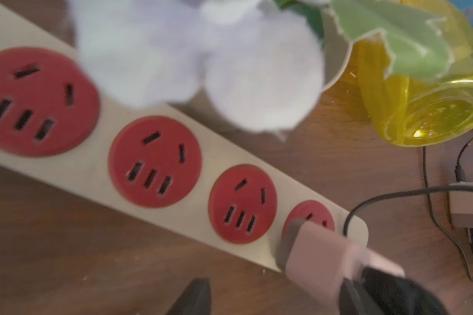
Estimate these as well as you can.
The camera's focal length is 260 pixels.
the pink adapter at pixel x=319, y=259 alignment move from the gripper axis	0.023 m right, 0.021 m down
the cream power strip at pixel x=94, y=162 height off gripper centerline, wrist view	0.027 m up
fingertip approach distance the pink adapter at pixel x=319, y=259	0.025 m
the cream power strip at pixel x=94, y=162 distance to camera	0.109 m
